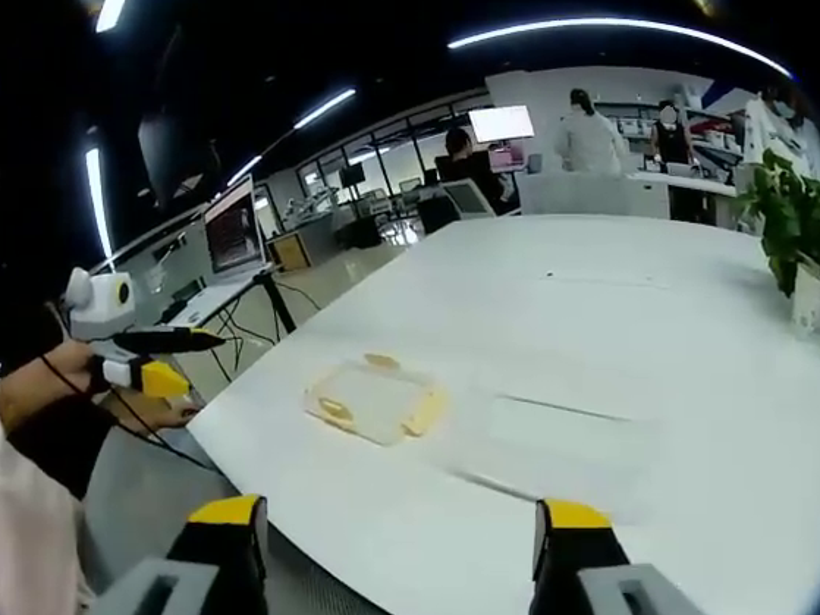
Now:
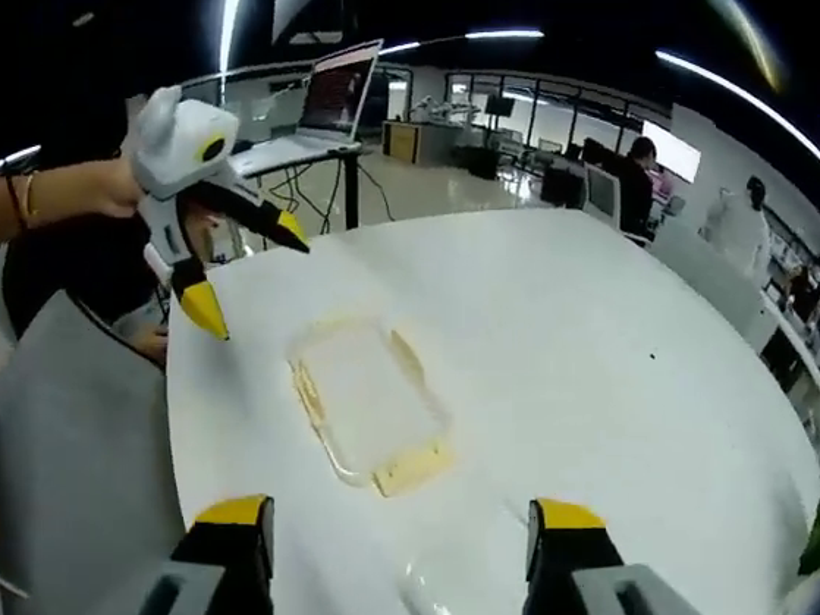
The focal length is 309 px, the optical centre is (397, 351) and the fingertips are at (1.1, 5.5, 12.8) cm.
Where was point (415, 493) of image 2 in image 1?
[435, 422]
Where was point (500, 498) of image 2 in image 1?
[491, 394]
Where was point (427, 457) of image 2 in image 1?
[429, 399]
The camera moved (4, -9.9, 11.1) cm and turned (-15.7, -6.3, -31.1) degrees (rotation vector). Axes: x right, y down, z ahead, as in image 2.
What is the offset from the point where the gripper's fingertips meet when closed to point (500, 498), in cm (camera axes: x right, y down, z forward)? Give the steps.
In image 1: (491, 394)
Lens distortion: too large to triangulate
Depth ≈ 21.7 cm
Right of the camera ≈ 8.2 cm
Down from the camera ≈ 11.7 cm
Offset = (right, down, depth) − fingertips = (8.2, 11.7, 21.7) − (1.1, 5.5, 12.8) = (7.1, 6.2, 8.9) cm
If I closed now, would that point be between the fingertips? no
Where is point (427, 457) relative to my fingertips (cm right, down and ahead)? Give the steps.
In image 1: (429, 399)
Lens distortion: small
Without the rotation = (429, 399) rotated by (15.7, 6.3, 31.1) degrees = (455, 337)
Parallax in y = 337 − 457 = -120 px
Pixels from centre = 337 − 351 = -14 px
Depth = (focal length × move down − pixels from centre × move ahead) ÷ parallax = (309 × (-9.9) − (-14) × 11.1) ÷ (-120) = (-3059.1 − (-155.4)) ÷ (-120) = -2903.7 ÷ (-120) = 24.2 cm
Right of the camera ≈ 2.5 cm
Down from the camera ≈ 8.6 cm
Offset = (right, down, depth) − fingertips = (2.5, 8.6, 24.2) − (1.1, 5.5, 12.8) = (1.4, 3.1, 11.4) cm
If I closed now, would that point be between the fingertips? no
